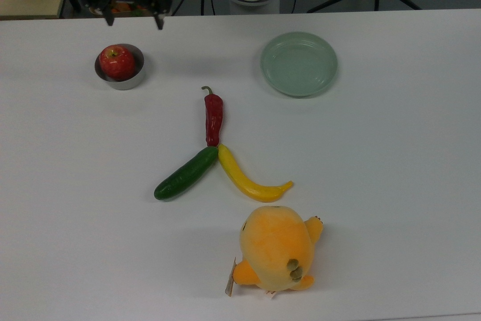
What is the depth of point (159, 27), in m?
0.720
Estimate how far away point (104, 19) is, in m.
0.719
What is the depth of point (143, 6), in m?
0.669
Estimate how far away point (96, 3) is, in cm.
67.9
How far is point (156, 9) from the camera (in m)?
0.683
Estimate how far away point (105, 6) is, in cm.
69.8
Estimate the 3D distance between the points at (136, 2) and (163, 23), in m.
0.063
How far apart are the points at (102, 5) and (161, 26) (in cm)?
10.0
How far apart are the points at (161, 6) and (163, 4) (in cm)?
0.7
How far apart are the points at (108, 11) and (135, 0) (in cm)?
8.2
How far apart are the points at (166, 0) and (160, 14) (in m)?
0.026
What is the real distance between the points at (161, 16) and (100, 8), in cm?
10.1
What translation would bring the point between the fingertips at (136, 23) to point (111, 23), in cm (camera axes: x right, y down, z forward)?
-4.3, 0.2, -0.7
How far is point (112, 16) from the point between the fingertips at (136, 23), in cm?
4.4
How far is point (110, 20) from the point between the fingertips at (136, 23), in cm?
4.5
